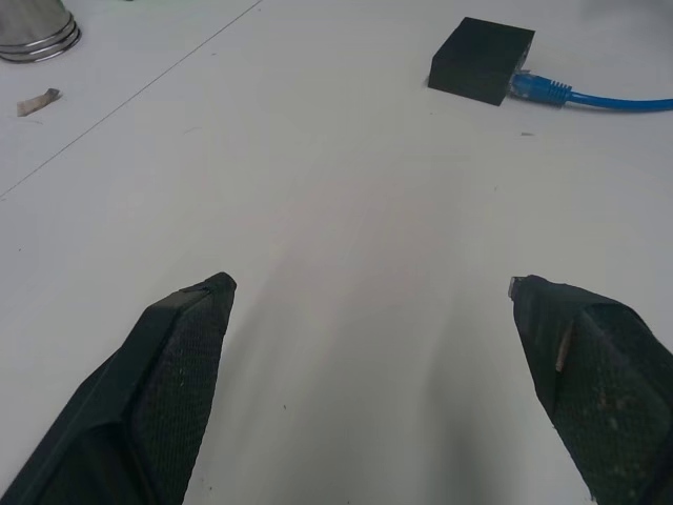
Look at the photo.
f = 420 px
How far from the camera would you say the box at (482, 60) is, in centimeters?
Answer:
22.7
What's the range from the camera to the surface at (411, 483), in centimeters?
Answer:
12.4
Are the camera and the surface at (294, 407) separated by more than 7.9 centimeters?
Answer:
Yes.
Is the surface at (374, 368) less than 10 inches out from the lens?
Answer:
Yes.
